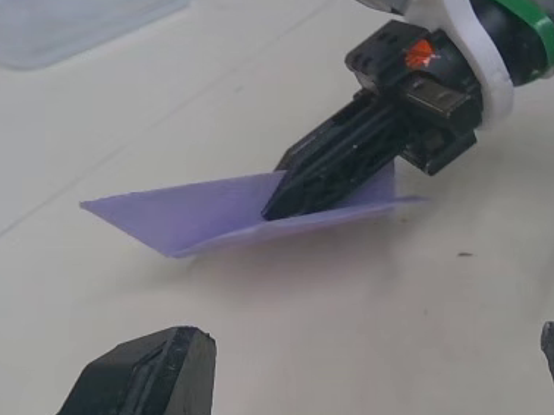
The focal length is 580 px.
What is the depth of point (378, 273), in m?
0.283
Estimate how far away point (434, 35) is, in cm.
23.6
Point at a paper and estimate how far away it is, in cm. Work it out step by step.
Position in the image: (188, 220)
Endpoints: (248, 177), (257, 241)
Span in the image = sqrt((257 - 248)^2 + (241 - 177)^2) = 65 px
Actual span: about 2.8 cm
Depth = focal length * actual span / span in the image = 580 * 2.8 / 65 = 25.0 cm
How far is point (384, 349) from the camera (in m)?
0.251
